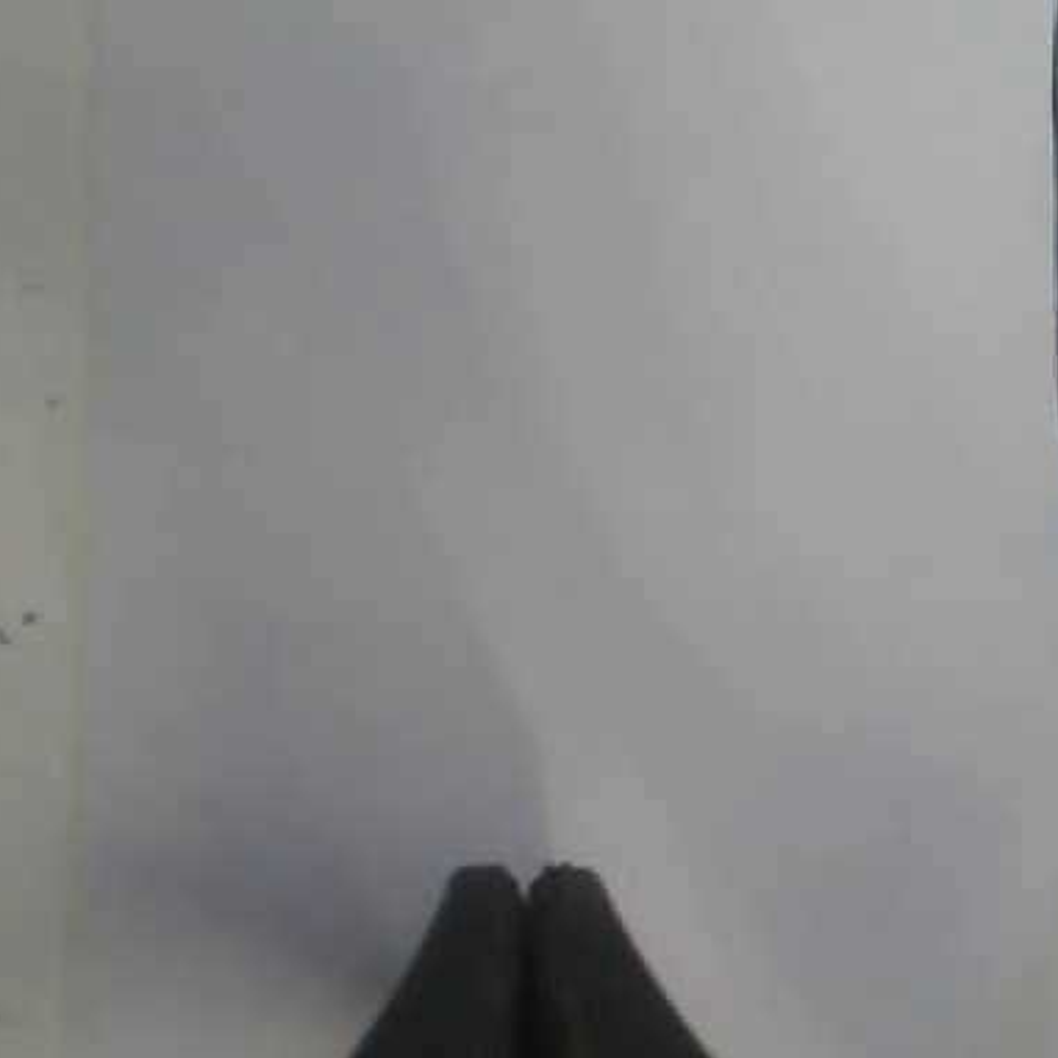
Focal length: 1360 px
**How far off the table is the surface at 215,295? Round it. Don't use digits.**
Zero centimetres

